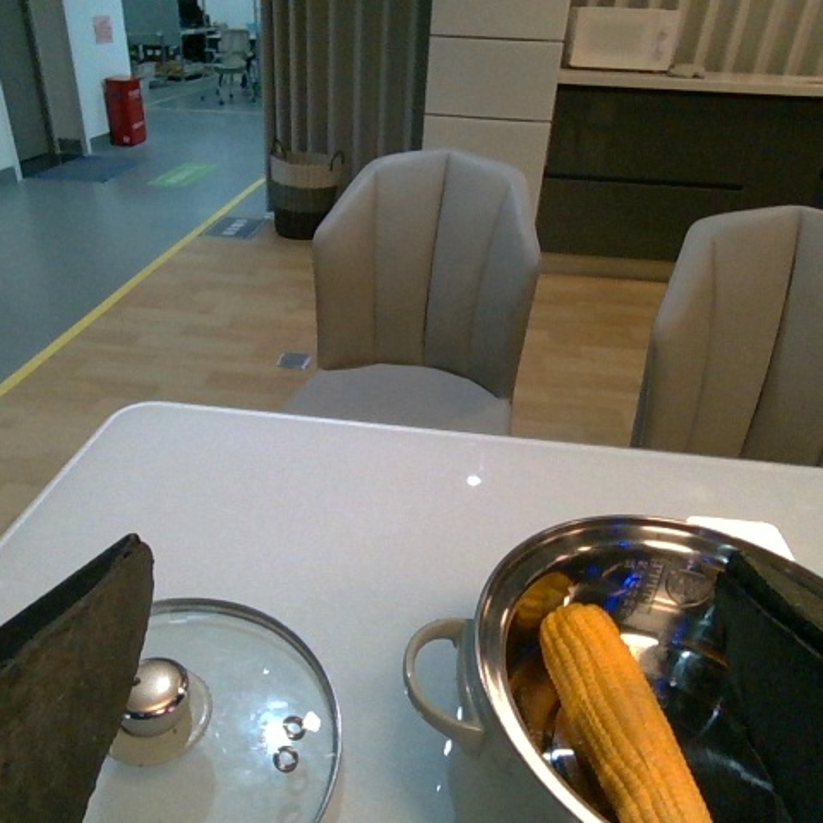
Seen from the camera, the pot near (x=650, y=570) lies at a depth of 0.438 meters.
Seen from the camera, the lid near (x=261, y=762) lies at a depth of 0.443 meters.
To line the gripper up with the pot near (x=650, y=570), it needs to move 0.173 meters right.
The sideways and vertical offset from the gripper's axis to the lid near (x=261, y=762) is 0.078 meters left and 0.343 meters down.
The tool-frame vertical offset from the gripper line to the pot near (x=650, y=570) comes out to 0.231 meters down.
